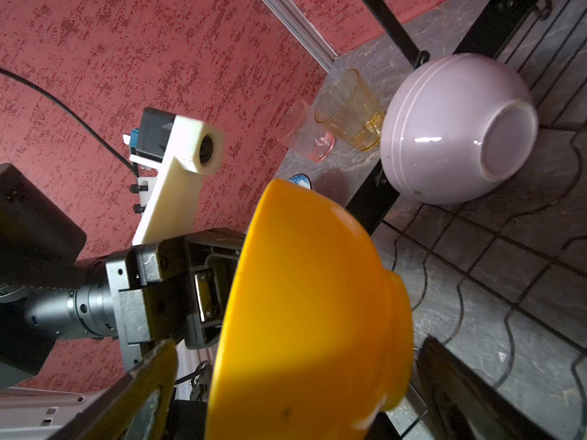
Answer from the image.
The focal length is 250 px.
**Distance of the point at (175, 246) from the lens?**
around 5.7 inches

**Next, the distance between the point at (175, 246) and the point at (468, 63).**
around 8.8 inches

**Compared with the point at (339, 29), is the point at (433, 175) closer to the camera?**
yes

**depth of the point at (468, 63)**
around 6.6 inches

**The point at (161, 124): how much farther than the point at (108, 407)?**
around 3.5 inches

